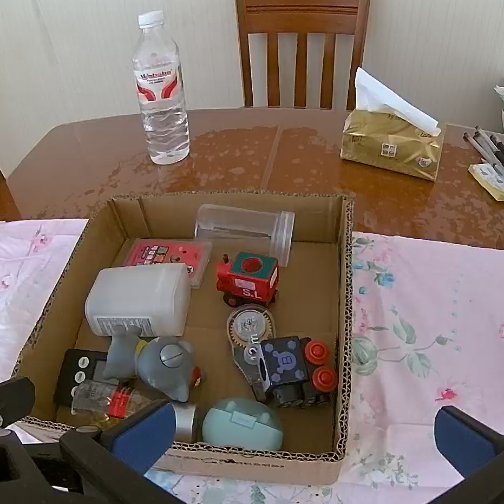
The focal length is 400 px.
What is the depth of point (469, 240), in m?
0.44
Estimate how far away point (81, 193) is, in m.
0.49
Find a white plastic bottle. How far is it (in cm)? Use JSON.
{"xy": [138, 298], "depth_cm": 30.7}
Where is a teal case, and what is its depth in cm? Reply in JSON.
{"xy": [242, 423], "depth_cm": 27.6}
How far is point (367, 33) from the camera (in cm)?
100.2
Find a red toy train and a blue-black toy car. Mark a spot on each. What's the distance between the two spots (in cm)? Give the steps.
Red toy train: pixel (248, 277), depth ≈ 32.2 cm
Blue-black toy car: pixel (293, 371), depth ≈ 28.3 cm
Gap in the image plane ≈ 7.9 cm
Depth gap = 32.2 − 28.3 = 3.9 cm
Total distance = √(gap in the image plane² + depth gap²) = √(7.9² + 3.9²) = 8.8 cm
